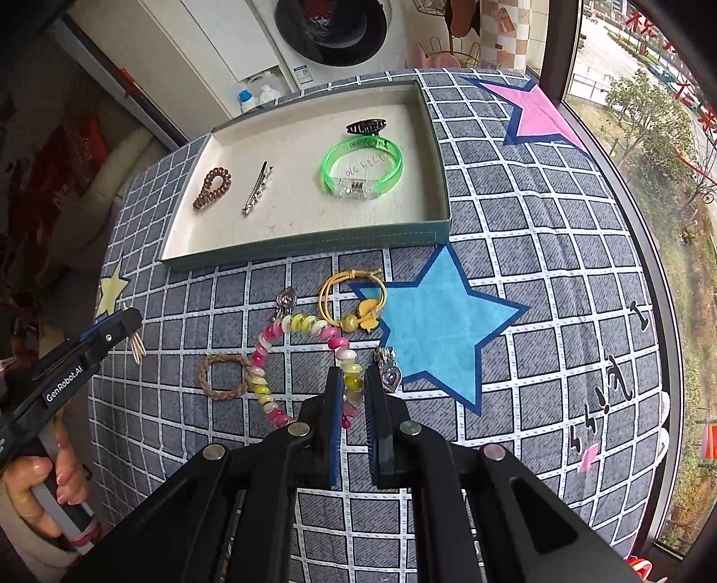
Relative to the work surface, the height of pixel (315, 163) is 0.0 in.
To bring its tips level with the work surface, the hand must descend 2.7 in.
